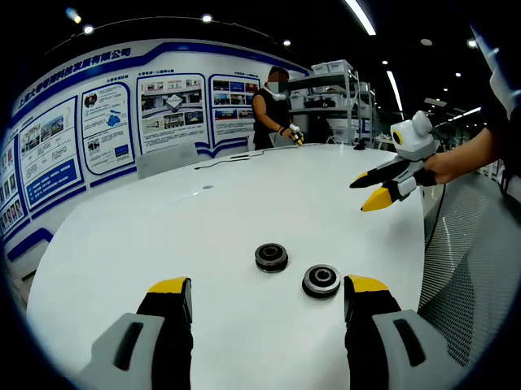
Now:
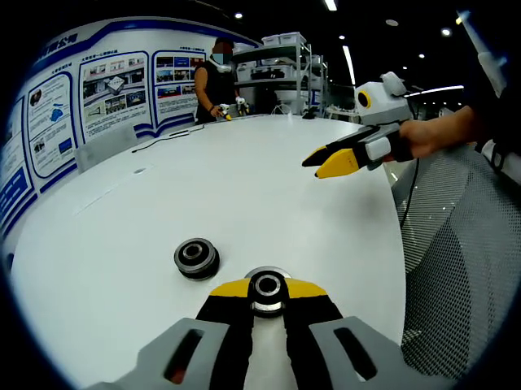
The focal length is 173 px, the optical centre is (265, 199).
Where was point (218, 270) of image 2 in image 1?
[287, 266]
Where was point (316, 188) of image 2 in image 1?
[362, 215]
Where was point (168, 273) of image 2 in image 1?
[247, 265]
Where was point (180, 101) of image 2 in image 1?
[236, 125]
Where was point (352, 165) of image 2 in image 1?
[388, 199]
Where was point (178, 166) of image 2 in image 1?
[246, 187]
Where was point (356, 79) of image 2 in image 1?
[402, 104]
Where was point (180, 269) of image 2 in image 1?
[258, 262]
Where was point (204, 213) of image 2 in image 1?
[275, 227]
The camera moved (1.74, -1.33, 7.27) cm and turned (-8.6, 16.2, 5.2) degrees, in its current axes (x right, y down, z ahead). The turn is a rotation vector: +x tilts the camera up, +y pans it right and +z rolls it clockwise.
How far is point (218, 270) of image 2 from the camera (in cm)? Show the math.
Same point in image 1: (287, 266)
Lens distortion: too large to triangulate
Depth by eye ≈ 15.1 cm
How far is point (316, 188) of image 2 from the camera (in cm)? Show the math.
Same point in image 1: (362, 215)
Lens distortion: too large to triangulate
Depth by eye ≈ 27.9 cm
